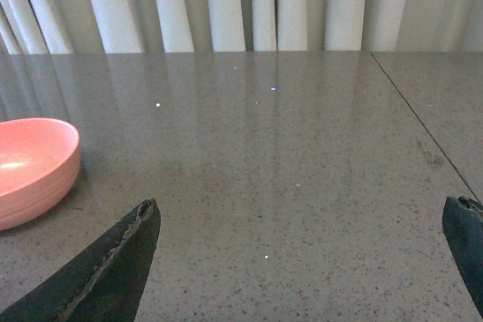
1. How far must the arm move sideways so the gripper is aligned with the bowl at x=29, y=156 in mm? Reply in plain English.
Laterally, the bowl at x=29, y=156 lies away from the gripper tips by 260 millimetres to the left.
2. Give the along-axis distance from the fingertip plane to the bowl at x=29, y=156. Use mm. Reply in plain English.
Ignoring sideways offset, the bowl at x=29, y=156 is ahead of the fingertips along the tool axis by 233 millimetres.
